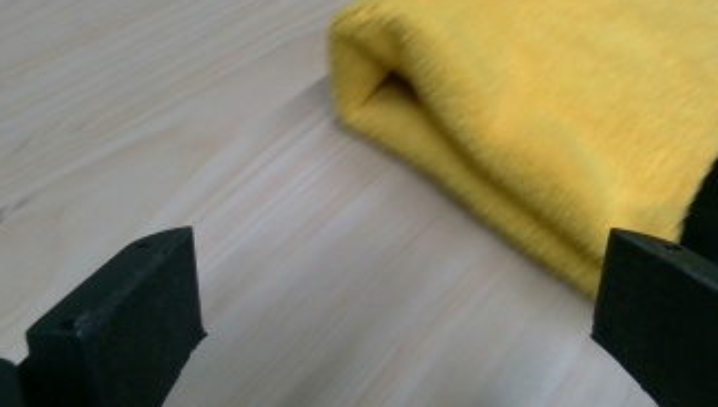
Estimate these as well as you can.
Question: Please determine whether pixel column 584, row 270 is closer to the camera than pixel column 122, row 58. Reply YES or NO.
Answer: YES

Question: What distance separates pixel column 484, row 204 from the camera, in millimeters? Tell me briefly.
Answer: Looks like 156 mm.

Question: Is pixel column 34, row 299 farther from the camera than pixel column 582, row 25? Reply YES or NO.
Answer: NO

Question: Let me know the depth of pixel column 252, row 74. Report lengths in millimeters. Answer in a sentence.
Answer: Its depth is about 193 mm.

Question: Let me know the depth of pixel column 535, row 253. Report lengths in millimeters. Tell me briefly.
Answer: 150 mm.

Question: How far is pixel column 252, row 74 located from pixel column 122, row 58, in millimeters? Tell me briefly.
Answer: Best guess: 54 mm.

